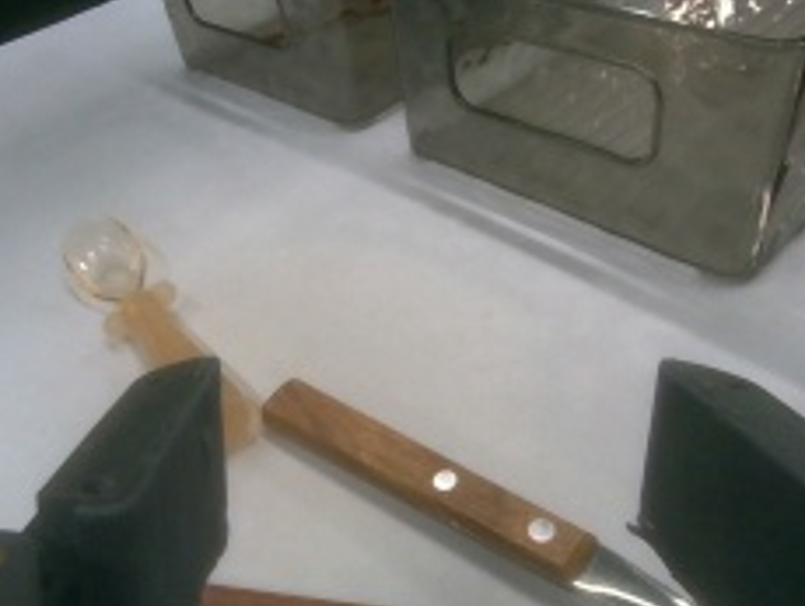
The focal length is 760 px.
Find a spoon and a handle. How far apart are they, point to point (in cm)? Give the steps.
Spoon: pixel (106, 253), depth ≈ 30.1 cm
Handle: pixel (337, 432), depth ≈ 20.5 cm
Difference across the image ≈ 11.3 cm
Depth difference = 30.1 - 20.5 = 9.6 cm
Total distance = sqrt(difference across the image^2 + depth difference^2) = sqrt(11.3^2 + 9.6^2) = 14.8 cm
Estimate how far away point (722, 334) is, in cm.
22.2
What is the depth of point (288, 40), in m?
0.335
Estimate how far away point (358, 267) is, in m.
0.271
